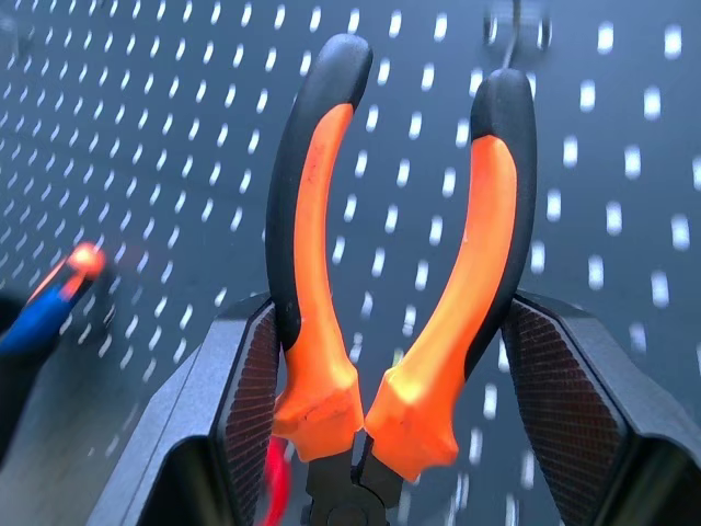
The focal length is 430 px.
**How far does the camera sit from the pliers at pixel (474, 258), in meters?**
0.087

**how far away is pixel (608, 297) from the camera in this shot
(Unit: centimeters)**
15.3

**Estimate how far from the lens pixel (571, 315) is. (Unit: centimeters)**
7.7

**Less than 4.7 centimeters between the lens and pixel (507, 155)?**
no

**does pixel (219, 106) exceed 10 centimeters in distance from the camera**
yes

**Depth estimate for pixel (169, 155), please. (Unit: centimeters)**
21.9

